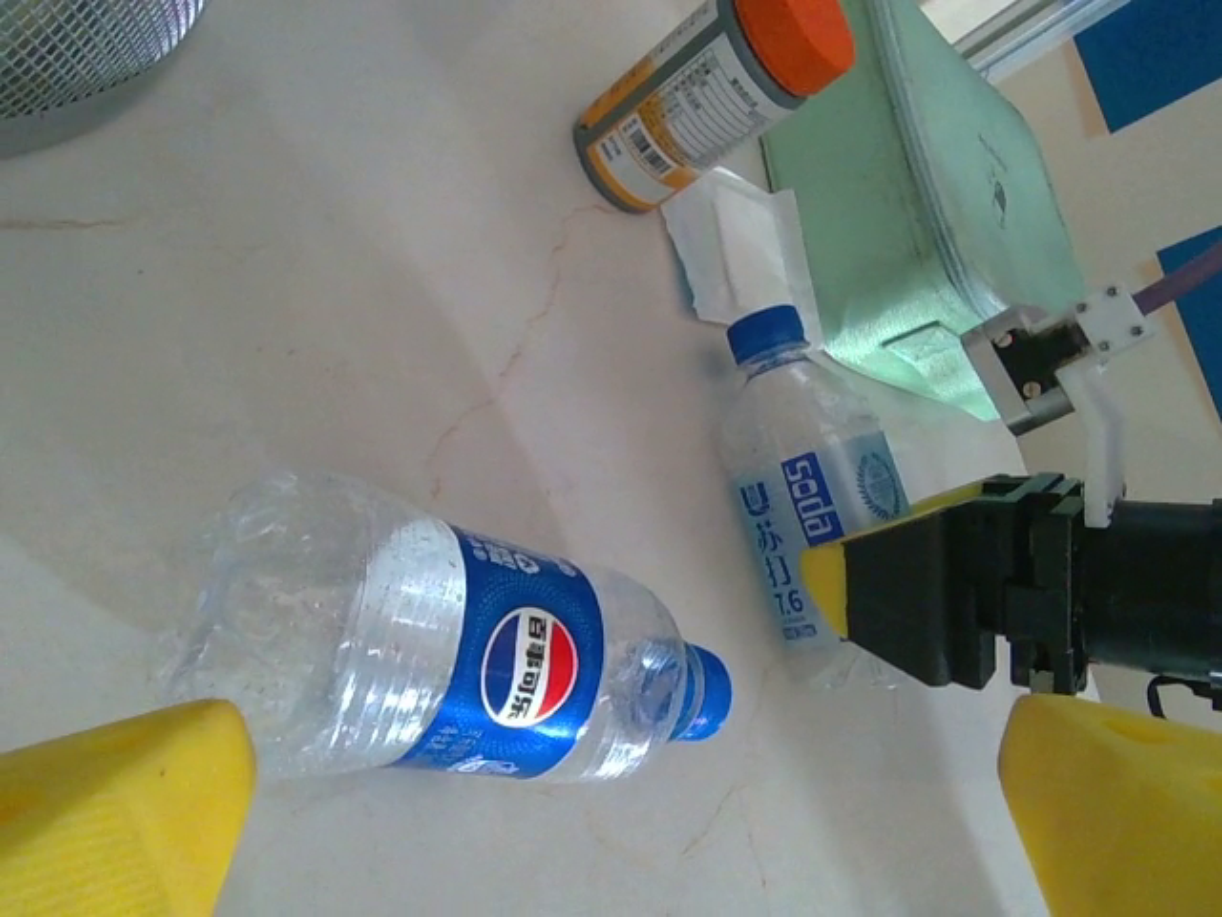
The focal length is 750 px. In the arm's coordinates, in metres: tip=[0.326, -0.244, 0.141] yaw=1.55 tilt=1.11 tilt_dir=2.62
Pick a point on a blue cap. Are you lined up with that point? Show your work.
Blue cap: pixel (774, 325)
Spot straight below the gripper: (348, 767)
Offset right in the image ≈ 0.158 m
Offset up in the image ≈ 0.177 m
Image right, in the arm's axes = (cos(yaw), sin(yaw)) = (cos(1.55), sin(1.55)) = (0.021, 1.000)
Image up, in the arm's axes = (-sin(yaw), cos(yaw)) = (-1.000, 0.021)
Move = offset right × image right + offset up × image up = 0.158 × (0.021, 1.000) + 0.177 × (-1.000, 0.021) = (-0.174, 0.162) m
Goal = tip + move = (0.326, -0.244) + (-0.174, 0.162) = (0.152, -0.082) m
Distance to move = √((-0.174)² + 0.162²) = 0.238 m
Lined up (within 0.02 m)? 0.238 ≥ 0.02, so no
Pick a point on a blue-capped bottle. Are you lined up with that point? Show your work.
Blue-capped bottle: pixel (808, 459)
Spot straight below the gripper: (348, 767)
Offset right in the image ≈ 0.176 m
Offset up in the image ≈ 0.122 m
Image right, in the arm's axes = (cos(yaw), sin(yaw)) = (cos(1.55), sin(1.55)) = (0.021, 1.000)
Image up, in the arm's axes = (-sin(yaw), cos(yaw)) = (-1.000, 0.021)
Move = offset right × image right + offset up × image up = 0.176 × (0.021, 1.000) + 0.122 × (-1.000, 0.021) = (-0.118, 0.179) m
Goal = tip + move = (0.326, -0.244) + (-0.118, 0.179) = (0.208, -0.065) m
Distance to move = √((-0.118)² + 0.179²) = 0.214 m
Lined up (within 0.02 m)? 0.214 ≥ 0.02, so no
